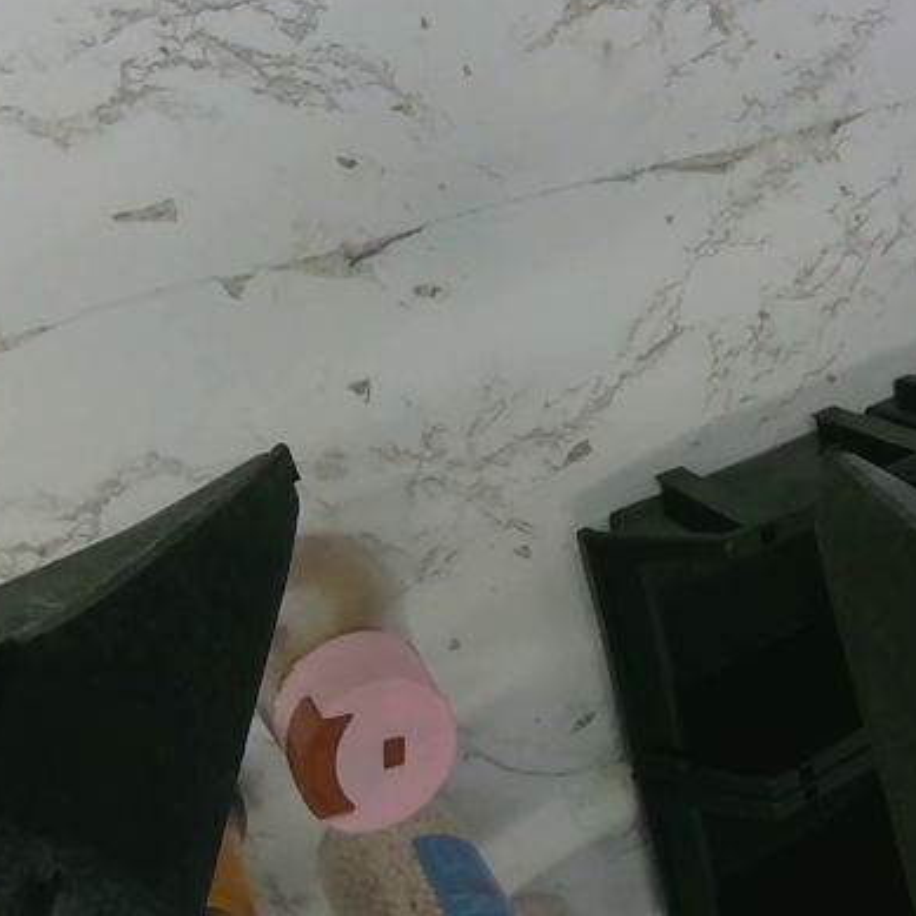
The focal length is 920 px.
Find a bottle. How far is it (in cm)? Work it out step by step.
Position in the image: (352, 702)
Endpoints: (266, 719), (410, 650)
Size in the image = √((410 - 266)² + (719 - 650)²) = 160 px
Physical size ≈ 4.8 cm
Distance from the camera = focal length × physical size / size in the image = 920 × 4.8 / 160 = 27.6 cm
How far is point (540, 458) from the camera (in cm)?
39.1
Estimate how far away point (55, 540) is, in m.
0.31
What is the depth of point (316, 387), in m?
0.34
